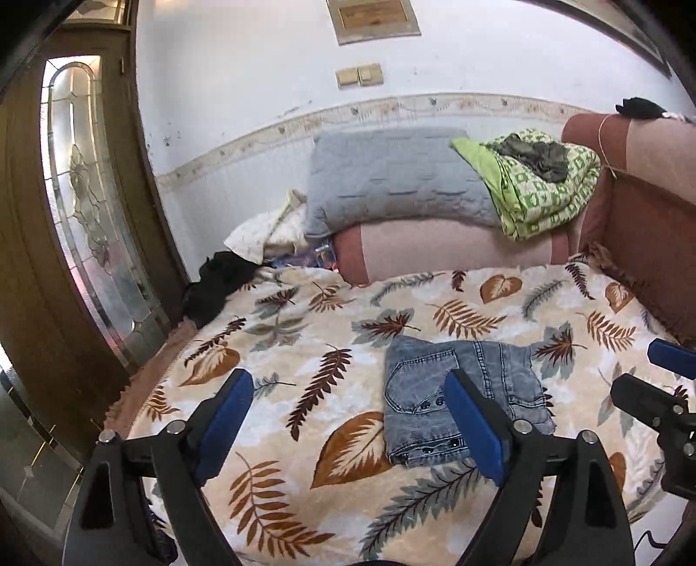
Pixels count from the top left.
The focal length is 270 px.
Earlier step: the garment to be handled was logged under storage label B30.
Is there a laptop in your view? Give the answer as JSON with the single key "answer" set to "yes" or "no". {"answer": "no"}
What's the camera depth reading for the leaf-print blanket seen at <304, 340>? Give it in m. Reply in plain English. The camera is 0.593 m from the leaf-print blanket seen at <304, 340>.
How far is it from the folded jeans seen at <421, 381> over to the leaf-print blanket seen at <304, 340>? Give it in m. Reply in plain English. About 0.293 m apart.
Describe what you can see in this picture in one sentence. Black gripper arms with blue pads reach over a surface covered in a leaf-patterned cloth with folded denim on it, with cushions and fabrics piled behind and a door with decorative glass on the left.
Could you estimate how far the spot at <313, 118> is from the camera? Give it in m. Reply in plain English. About 0.850 m.
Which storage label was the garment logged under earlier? Label B30
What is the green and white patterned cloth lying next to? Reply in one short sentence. It is lying next to the grey pillow.
